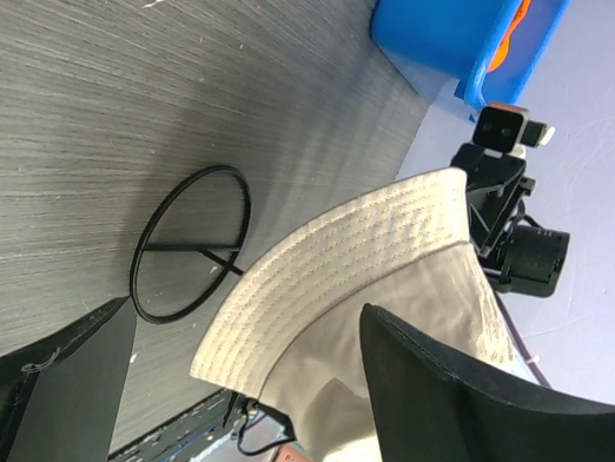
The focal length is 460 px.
closest to fingertips between the beige hat at pixel [391, 250] and the blue bin at pixel [442, 20]	beige hat
